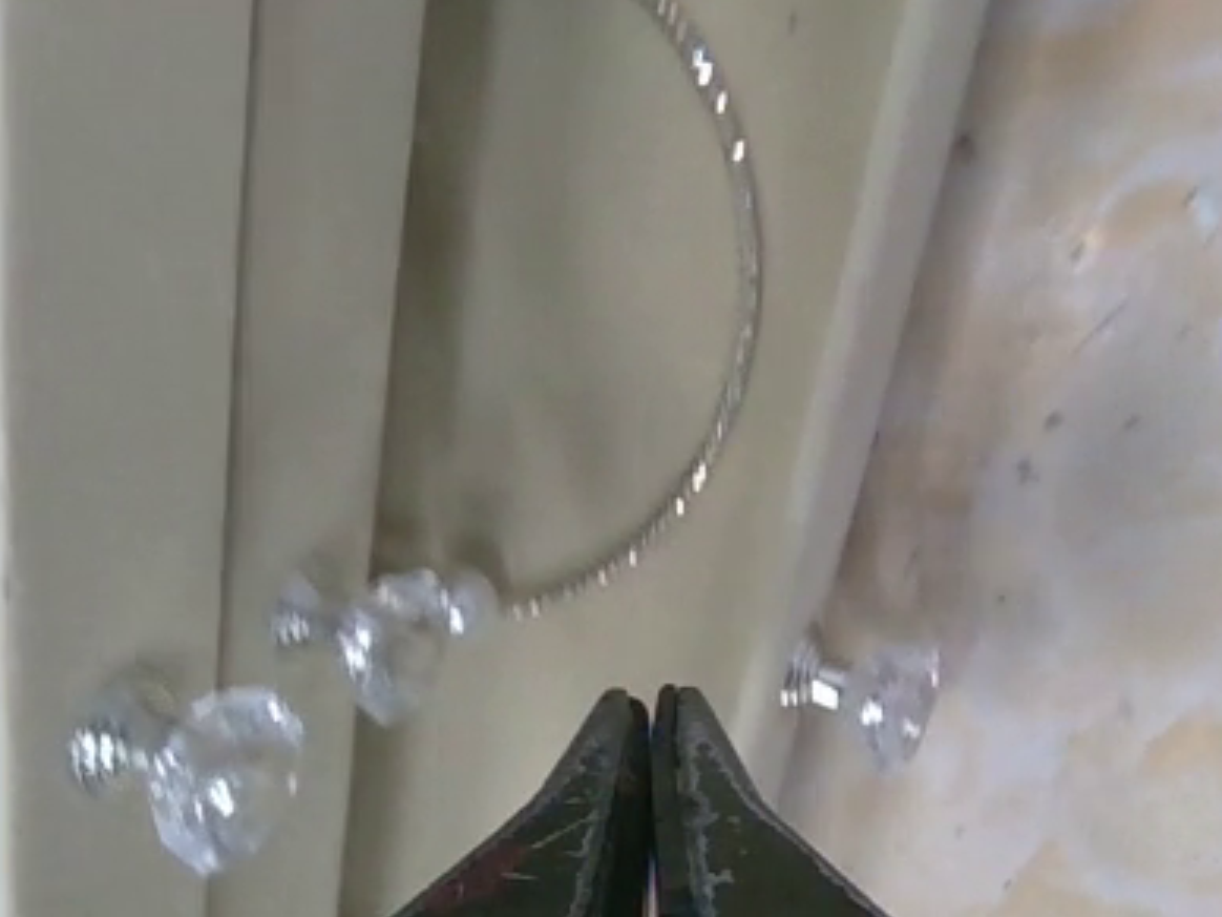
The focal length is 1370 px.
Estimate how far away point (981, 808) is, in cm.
19.9
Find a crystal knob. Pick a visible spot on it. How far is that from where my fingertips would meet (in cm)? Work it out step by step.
Where the fingertips would meet: at (654, 717), depth: about 14.9 cm
Crystal knob: at (212, 754), depth: about 17.6 cm
Forward = object depth - fingertip depth = 17.6 - 14.9 = 2.7 cm
Right of the fingertips: about -5.8 cm
Down from the fingertips: about 0.9 cm
Distance = sqrt(forward^2 + right^2 + down^2) = sqrt(2.7^2 + (-5.8)^2 + 0.9^2) = 6.5 cm
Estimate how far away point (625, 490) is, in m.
0.210
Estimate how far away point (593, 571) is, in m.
0.216
